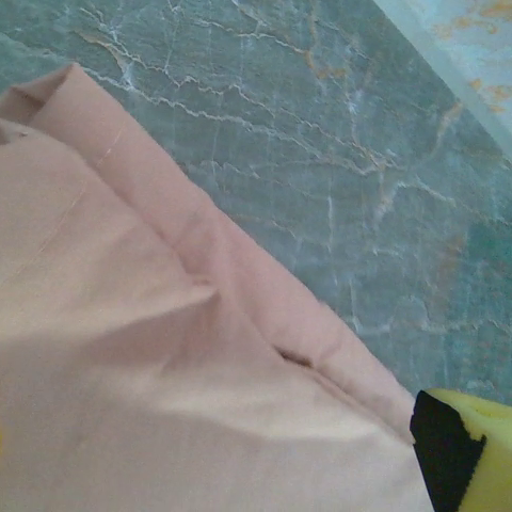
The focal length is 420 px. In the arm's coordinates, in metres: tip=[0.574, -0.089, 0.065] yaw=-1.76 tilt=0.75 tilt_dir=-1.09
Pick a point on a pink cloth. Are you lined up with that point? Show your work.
Pink cloth: at (51, 276)
Spot straight below the gripper: (125, 371)
Gap right in the picture ≈ -0.022 m
Gap up in the picture ≈ 0.029 m
Picture right, in the arm's axes = (cos(yaw), sin(yaw)) = (cos(-1.76), sin(-1.76)) = (-0.188, -0.982)
Picture up, in the arm's axes = (-sin(yaw), cos(yaw)) = (0.982, -0.188)
Move = gap right × picture right + gap up × picture up = -0.022 × (-0.188, -0.982) + 0.029 × (0.982, -0.188) = (0.033, 0.016) m
New position = tip + move = (0.574, -0.089) + (0.033, 0.016) = (0.607, -0.073) m
Length of the move = √(0.033² + 0.016²) = 0.037 m
Lined up (within 0.02 m)? 0.037 ≥ 0.02, so no
